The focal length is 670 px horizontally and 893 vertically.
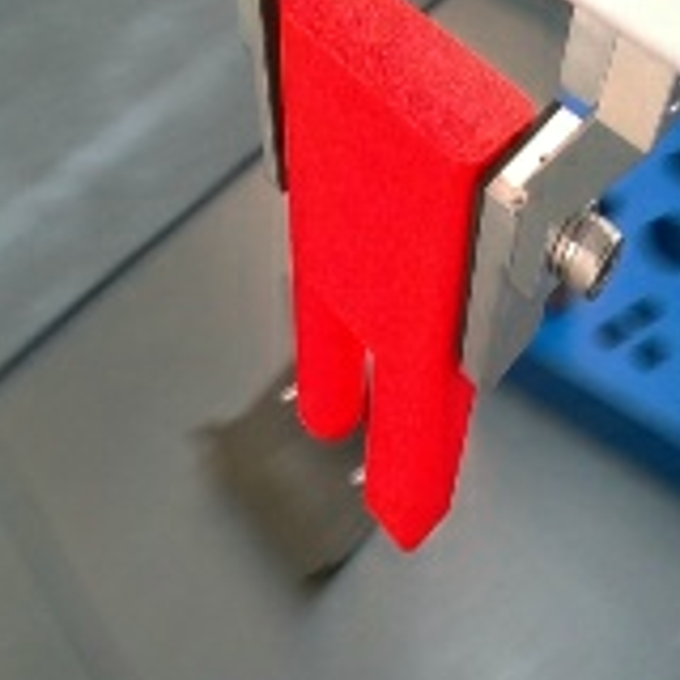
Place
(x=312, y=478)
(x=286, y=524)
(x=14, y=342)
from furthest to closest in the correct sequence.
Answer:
(x=14, y=342)
(x=312, y=478)
(x=286, y=524)

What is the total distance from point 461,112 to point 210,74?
0.553 meters

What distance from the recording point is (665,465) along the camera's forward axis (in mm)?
435

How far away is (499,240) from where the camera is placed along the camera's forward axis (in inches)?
4.18

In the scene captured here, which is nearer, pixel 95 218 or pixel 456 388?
pixel 456 388

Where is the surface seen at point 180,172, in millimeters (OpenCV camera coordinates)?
(-144, -114, 608)

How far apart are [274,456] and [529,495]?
18.3 cm

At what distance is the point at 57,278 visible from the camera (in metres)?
0.565

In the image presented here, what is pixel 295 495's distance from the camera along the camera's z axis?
467 mm

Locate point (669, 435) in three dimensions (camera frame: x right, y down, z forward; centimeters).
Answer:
(21.2, 4.6, 41.7)

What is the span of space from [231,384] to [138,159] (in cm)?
18.6

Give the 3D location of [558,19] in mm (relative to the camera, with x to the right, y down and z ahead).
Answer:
(230, -253, 694)

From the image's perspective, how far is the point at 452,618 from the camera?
16.69 inches

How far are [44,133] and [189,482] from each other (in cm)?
26.0

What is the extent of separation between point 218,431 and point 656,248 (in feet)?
1.157

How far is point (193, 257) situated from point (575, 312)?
32.4cm

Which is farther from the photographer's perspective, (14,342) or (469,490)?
(14,342)

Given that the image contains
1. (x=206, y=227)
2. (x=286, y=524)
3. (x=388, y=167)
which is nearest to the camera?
(x=388, y=167)

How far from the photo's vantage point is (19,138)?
0.557 metres

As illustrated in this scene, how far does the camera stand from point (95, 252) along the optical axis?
0.577m

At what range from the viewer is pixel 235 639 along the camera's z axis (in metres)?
0.432

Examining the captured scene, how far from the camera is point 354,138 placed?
0.407ft

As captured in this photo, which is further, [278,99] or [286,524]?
[286,524]
